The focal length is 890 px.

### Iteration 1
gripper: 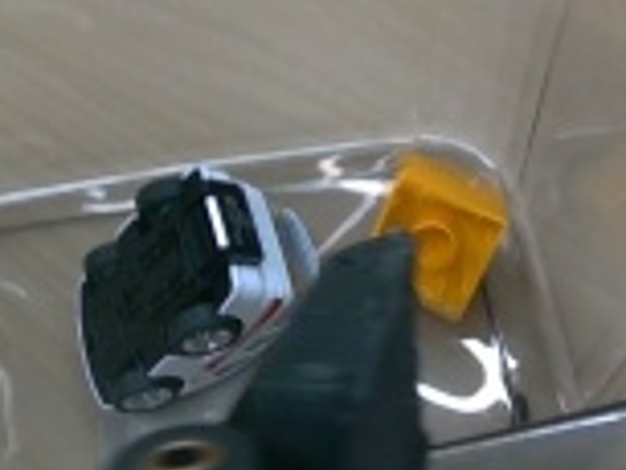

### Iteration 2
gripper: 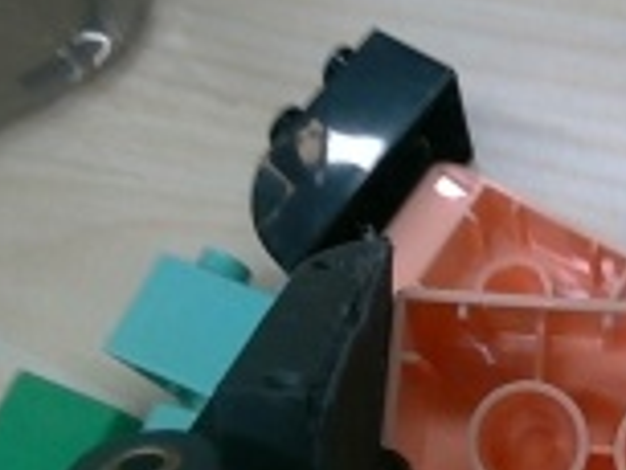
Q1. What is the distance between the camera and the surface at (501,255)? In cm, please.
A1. 15.7 cm

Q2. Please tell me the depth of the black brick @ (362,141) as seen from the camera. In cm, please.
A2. 16.0 cm

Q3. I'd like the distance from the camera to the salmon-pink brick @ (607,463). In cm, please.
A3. 8.4 cm

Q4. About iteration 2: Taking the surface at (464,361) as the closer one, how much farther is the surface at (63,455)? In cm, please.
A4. 5.7 cm

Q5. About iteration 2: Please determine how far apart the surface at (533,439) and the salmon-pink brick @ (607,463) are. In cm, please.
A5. 0.8 cm

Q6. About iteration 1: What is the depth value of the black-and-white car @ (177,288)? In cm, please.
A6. 22.0 cm

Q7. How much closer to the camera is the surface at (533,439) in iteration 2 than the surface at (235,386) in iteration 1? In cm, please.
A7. 16.0 cm

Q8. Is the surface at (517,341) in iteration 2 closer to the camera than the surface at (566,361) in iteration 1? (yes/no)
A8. Yes

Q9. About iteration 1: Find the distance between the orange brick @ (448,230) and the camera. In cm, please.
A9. 23.8 cm

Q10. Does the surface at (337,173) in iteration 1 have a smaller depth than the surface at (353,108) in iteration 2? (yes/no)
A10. No

